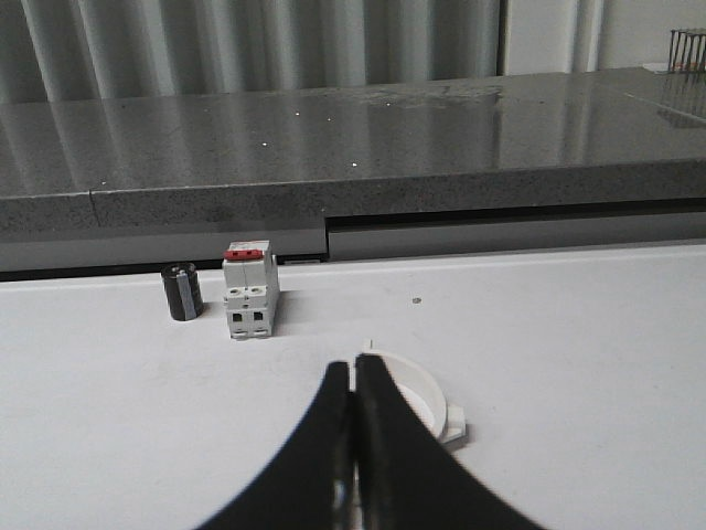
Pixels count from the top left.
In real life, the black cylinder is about 53 millimetres long.
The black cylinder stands 49 millimetres high.
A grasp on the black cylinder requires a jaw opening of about 28 millimetres.
